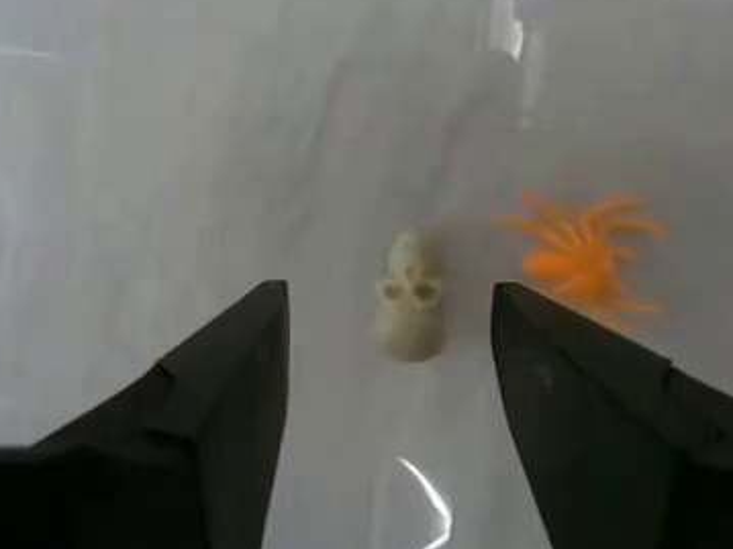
> If the camera were level and pointing due south, would the orange spider be toward the west or east?
West
> To push the orange spider off the farther of the photo's left and right edges, which side of it do I poke, right or left?
Right
